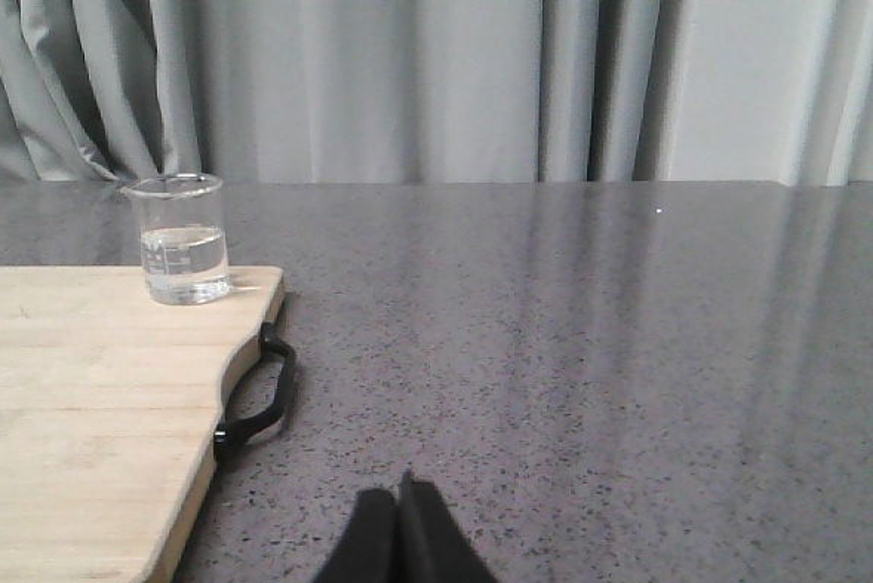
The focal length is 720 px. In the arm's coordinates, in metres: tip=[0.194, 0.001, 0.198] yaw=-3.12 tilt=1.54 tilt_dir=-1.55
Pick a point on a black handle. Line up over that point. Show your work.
Black handle: at (261, 393)
Going straight down, the gripper lands: below the image
Gap right in the image: about -0.068 m
Gap up in the image: about 0.208 m
Image right, in the arm's axes = (cos(yaw), sin(yaw)) = (cos(-3.12), sin(-3.12)) = (-1.000, -0.022)
Image up, in the arm's axes = (-sin(yaw), cos(yaw)) = (0.022, -1.000)
Move = gap right * image right + gap up * image up = -0.068 * (-1.000, -0.022) + 0.208 * (0.022, -1.000) = (0.073, -0.207) m
New position = tip + move = (0.194, 0.001) + (0.073, -0.207) = (0.267, -0.206) m
Length of the move = sqrt(0.073^2 + (-0.207)^2) = 0.219 m
Lined up already (within 0.02 m)? 0.219 >= 0.02, so no
